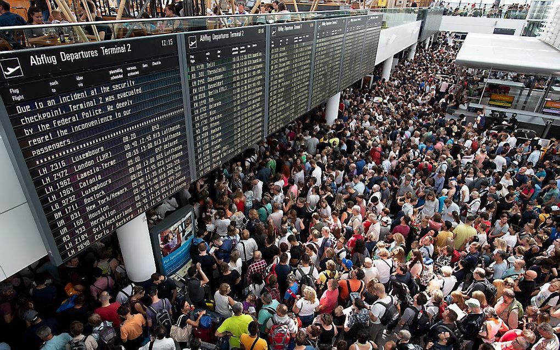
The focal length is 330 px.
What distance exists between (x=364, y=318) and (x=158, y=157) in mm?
3462

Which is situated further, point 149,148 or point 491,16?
point 491,16

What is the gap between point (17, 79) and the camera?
277cm

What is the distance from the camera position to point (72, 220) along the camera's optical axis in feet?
11.6

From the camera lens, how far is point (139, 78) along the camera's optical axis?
382cm

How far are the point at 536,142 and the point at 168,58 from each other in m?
12.0

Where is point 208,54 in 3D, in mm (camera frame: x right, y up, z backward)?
(-1027, 1735, -4727)

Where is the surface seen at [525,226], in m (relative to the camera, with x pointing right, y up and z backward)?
(4.84, -1.02, -6.51)

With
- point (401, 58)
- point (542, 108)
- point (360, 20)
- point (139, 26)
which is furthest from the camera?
point (401, 58)

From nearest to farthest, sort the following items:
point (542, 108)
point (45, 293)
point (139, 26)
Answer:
point (139, 26)
point (45, 293)
point (542, 108)

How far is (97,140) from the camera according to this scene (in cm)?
356

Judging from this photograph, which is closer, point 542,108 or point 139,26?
point 139,26

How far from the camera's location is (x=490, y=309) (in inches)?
171

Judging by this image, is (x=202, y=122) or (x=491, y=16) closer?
(x=202, y=122)

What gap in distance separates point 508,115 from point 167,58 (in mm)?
15044

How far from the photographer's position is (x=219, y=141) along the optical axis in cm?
545

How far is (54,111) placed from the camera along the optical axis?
3096 millimetres

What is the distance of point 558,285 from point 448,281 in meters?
1.48

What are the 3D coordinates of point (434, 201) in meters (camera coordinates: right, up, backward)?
(3.26, -0.55, -6.98)

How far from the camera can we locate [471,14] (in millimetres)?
35938

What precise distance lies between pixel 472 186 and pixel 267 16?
6228 mm

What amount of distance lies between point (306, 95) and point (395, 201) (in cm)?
346

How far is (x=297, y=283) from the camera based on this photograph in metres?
4.95
